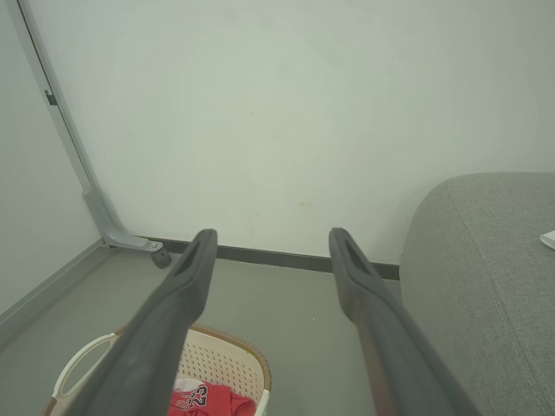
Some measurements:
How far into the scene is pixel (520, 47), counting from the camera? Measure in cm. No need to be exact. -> 41 centimeters
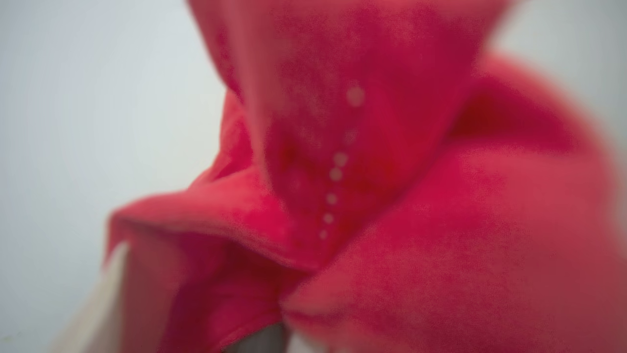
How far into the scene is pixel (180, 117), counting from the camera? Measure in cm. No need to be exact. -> 50 centimeters
